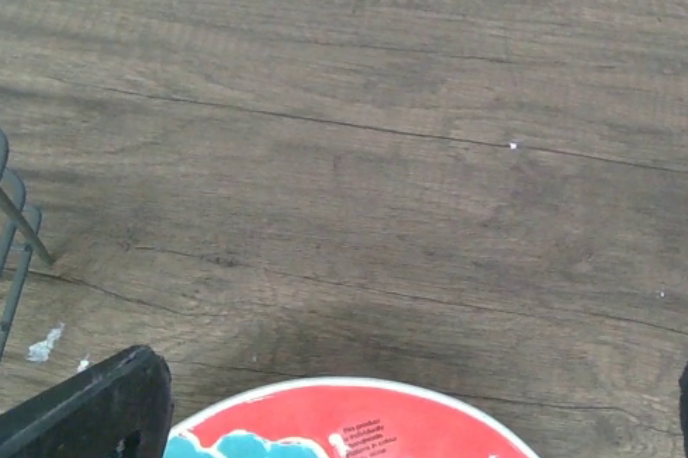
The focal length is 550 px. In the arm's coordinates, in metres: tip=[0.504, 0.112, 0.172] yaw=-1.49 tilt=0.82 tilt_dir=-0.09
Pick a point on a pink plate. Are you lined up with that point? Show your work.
Pink plate: pixel (314, 450)
Going straight down, the gripper lands at: (369, 387)
Offset right in the image ≈ -0.019 m
Offset up in the image ≈ -0.022 m
Image right, in the arm's axes = (cos(yaw), sin(yaw)) = (cos(-1.49), sin(-1.49)) = (0.081, -0.997)
Image up, in the arm's axes = (-sin(yaw), cos(yaw)) = (0.997, 0.081)
Move = offset right * image right + offset up * image up = -0.019 * (0.081, -0.997) + (-0.022) * (0.997, 0.081) = (-0.023, 0.017) m
Goal = tip + move = (0.504, 0.112) + (-0.023, 0.017) = (0.481, 0.129) m
Distance to move = sqrt((-0.023)^2 + 0.017^2) = 0.029 m
Lined up (within 0.02 m)? 0.029 >= 0.02, so no
